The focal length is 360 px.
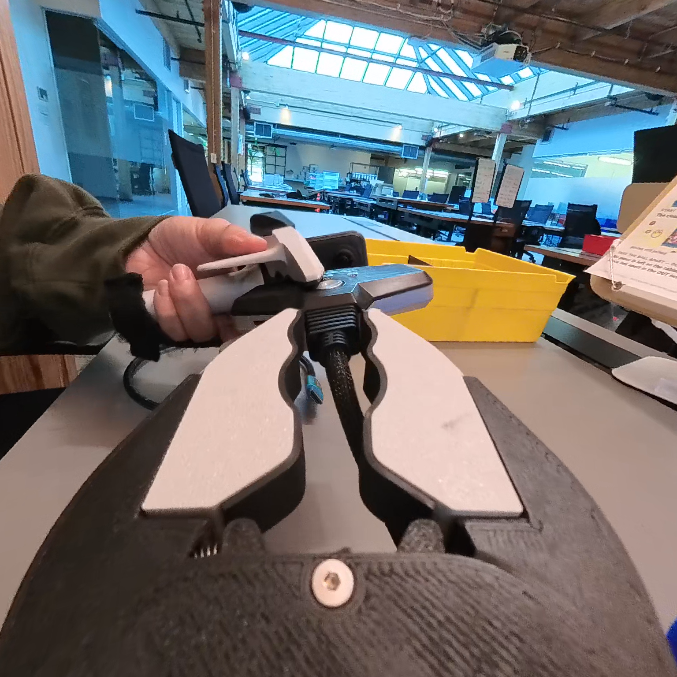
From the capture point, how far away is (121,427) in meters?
0.248

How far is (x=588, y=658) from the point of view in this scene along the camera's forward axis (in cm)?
4.4

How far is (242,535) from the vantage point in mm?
59

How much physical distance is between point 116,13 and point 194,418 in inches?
257.73

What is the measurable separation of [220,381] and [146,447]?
0.023 metres

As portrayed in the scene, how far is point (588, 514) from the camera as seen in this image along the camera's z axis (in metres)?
0.064

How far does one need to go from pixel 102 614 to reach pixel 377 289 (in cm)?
13.4

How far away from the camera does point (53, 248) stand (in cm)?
25.7

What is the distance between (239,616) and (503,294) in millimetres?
484

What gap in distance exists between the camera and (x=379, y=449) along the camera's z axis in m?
0.075

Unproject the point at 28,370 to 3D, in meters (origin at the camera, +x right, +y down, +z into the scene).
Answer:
(-0.718, 0.073, 0.807)

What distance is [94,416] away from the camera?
10.06 inches

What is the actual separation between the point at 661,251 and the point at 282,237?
1.518ft

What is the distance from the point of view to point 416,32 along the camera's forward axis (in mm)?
4647

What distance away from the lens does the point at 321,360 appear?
0.134 metres

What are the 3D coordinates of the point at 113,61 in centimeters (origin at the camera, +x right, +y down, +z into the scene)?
(-305.8, -375.5, 469.8)

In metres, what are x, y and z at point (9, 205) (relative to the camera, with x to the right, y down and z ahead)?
(-0.246, -0.100, 0.259)

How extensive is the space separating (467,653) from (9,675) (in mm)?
57
